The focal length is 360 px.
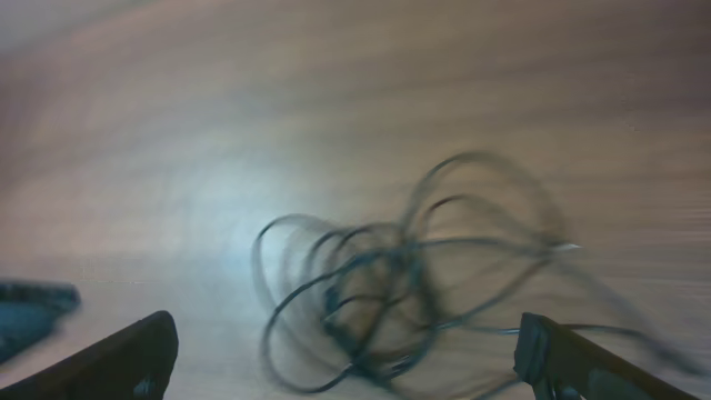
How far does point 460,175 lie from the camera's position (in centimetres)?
31.9

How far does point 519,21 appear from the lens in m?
0.334

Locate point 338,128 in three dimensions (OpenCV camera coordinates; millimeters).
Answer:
(-14, -73, 374)

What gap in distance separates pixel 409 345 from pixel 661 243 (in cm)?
20.1

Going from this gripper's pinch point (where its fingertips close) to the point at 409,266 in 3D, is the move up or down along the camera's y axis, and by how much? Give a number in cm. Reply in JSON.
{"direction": "down", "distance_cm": 2.4}

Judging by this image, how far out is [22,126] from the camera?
0.584 metres

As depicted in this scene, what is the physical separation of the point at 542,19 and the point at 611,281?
0.234 meters

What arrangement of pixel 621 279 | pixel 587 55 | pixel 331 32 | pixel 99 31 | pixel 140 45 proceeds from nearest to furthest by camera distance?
pixel 621 279 → pixel 587 55 → pixel 331 32 → pixel 140 45 → pixel 99 31

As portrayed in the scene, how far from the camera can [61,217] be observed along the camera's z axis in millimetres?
493

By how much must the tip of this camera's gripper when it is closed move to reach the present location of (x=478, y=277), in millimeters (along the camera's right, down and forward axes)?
(103, 29, 199)

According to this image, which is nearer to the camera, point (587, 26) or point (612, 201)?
point (612, 201)

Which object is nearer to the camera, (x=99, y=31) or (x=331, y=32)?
(x=331, y=32)

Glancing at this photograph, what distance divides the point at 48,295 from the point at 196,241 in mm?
190

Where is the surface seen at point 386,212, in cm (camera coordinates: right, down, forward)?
(3.1, 1.3, 33.4)

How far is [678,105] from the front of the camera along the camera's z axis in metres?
0.274

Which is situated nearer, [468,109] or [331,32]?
[468,109]

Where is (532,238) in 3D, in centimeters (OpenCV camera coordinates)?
(14.4, 3.1, 28.7)

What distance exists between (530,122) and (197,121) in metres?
0.374

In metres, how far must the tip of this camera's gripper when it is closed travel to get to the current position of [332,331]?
0.245

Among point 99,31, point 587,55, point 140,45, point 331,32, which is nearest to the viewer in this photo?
point 587,55

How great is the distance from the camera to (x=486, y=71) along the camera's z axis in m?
0.333

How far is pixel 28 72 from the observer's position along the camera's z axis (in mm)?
620

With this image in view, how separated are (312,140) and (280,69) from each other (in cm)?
10.7

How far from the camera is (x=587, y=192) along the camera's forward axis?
28.1cm

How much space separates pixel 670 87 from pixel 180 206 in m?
0.482

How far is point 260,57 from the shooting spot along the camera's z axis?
43.7cm

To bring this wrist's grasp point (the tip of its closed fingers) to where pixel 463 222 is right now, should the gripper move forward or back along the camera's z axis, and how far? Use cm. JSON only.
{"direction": "forward", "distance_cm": 21.3}
